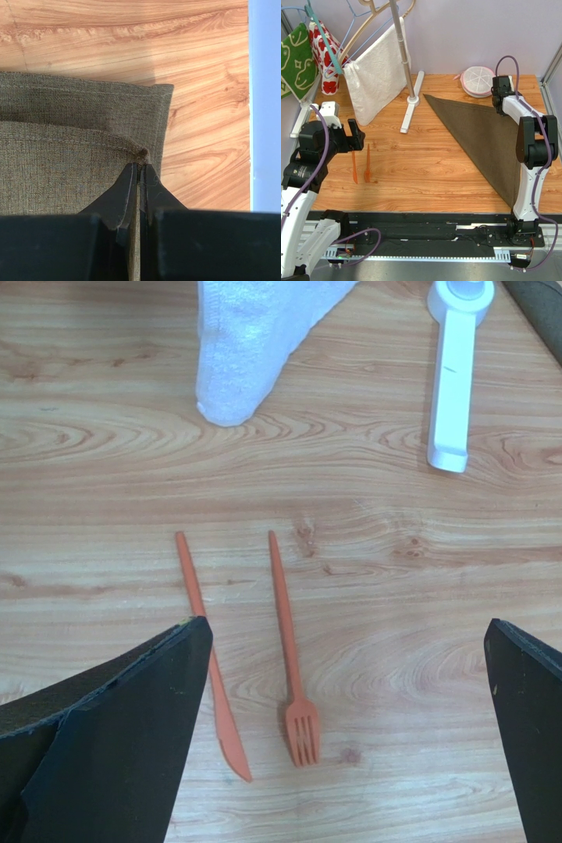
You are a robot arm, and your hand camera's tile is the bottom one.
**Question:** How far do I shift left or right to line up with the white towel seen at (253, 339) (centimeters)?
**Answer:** 5.8 centimeters left

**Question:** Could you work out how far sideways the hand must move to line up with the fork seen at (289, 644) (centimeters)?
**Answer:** 4.5 centimeters left

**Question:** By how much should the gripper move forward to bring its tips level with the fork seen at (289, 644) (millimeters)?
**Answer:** Around 118 millimeters

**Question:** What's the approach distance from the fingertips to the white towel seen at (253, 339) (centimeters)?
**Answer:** Around 21.4 centimeters

